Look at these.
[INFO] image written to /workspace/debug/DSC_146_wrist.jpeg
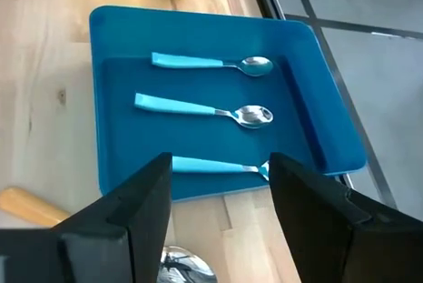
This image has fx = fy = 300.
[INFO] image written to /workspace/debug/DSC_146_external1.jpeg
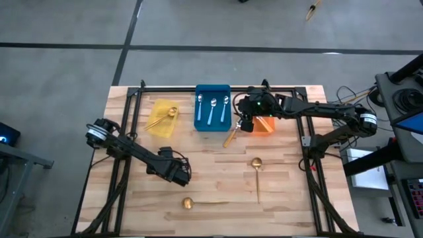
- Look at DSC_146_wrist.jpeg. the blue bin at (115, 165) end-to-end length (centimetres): 26.1
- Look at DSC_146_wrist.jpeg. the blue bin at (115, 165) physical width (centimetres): 18.6
